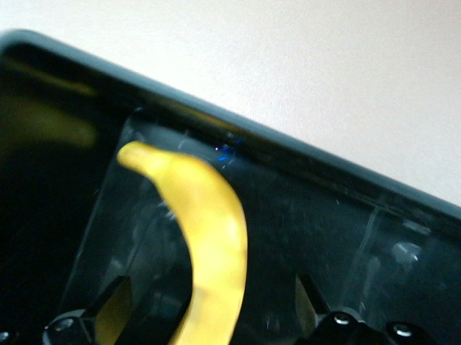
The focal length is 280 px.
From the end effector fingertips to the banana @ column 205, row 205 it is 2 in.
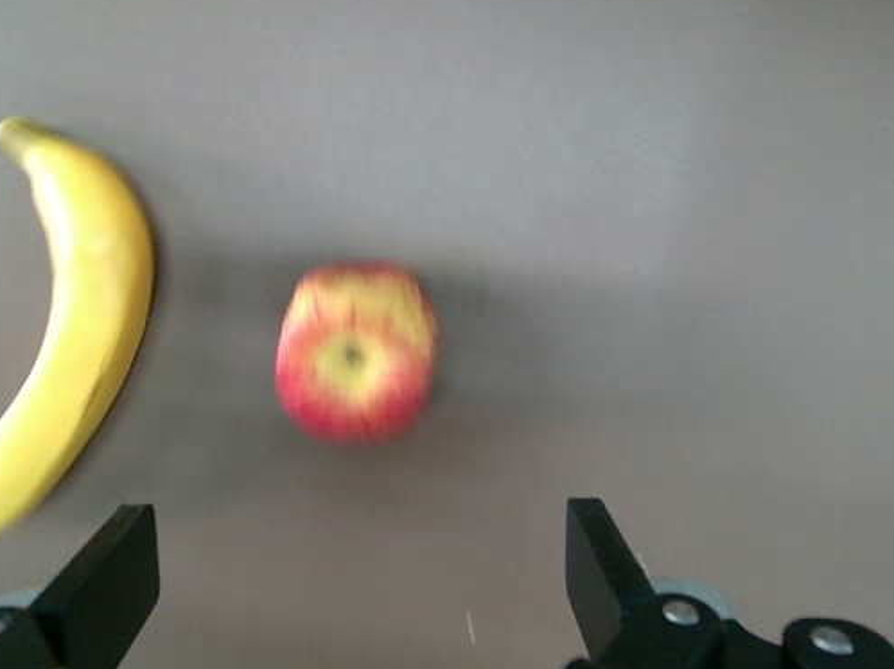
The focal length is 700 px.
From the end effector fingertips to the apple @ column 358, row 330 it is 5 in.
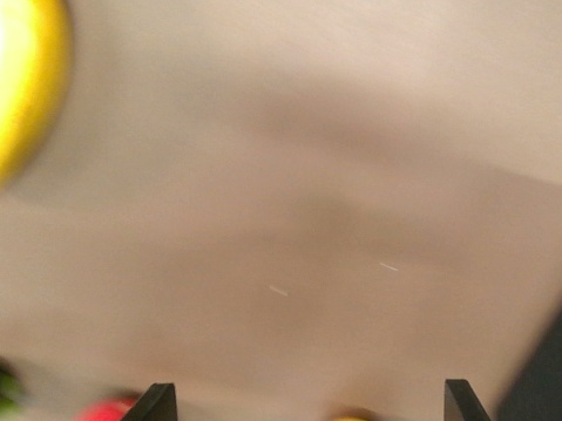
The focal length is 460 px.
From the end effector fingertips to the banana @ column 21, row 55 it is 11 in.
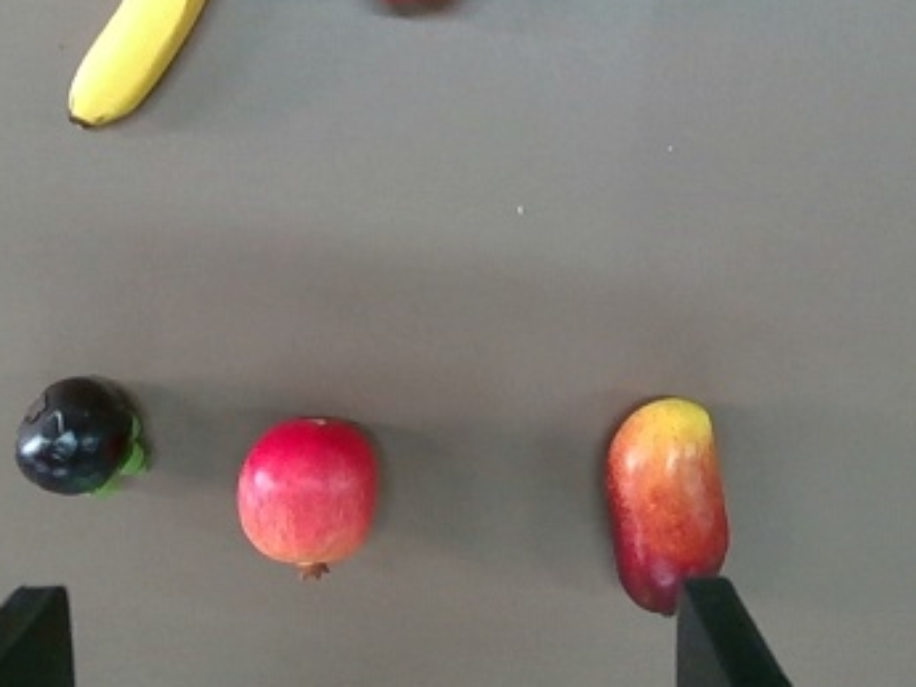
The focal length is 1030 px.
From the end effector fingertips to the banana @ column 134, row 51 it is 17 in.
